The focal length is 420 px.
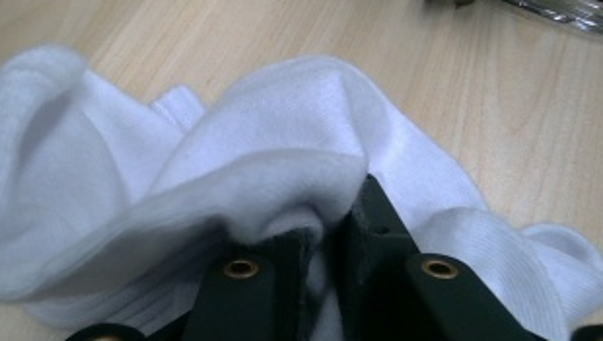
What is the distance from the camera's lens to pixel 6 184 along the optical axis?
94 mm

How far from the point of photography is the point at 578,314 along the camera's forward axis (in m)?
0.101

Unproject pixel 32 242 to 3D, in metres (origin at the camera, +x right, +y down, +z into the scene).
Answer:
(-0.061, 0.016, 0.091)

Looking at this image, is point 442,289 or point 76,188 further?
point 76,188

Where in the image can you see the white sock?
[253,158]

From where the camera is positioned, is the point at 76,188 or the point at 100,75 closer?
the point at 76,188

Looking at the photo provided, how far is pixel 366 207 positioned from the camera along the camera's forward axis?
0.293 ft

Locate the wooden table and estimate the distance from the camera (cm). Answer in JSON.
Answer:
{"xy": [185, 8], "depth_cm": 15.7}

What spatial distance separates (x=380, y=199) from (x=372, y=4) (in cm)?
10.5

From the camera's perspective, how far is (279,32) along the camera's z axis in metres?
0.157

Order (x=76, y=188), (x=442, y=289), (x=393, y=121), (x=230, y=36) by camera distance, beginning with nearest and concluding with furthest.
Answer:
(x=442, y=289), (x=76, y=188), (x=393, y=121), (x=230, y=36)

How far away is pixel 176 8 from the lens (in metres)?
0.157

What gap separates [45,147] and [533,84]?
162 mm

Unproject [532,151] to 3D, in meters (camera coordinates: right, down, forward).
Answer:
(0.078, -0.007, 0.147)

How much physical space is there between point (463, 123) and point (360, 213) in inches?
3.14

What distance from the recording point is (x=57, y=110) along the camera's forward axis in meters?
0.111

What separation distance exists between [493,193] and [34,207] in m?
0.128

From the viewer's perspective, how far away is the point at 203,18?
15.6cm

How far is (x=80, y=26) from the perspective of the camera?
0.486 feet
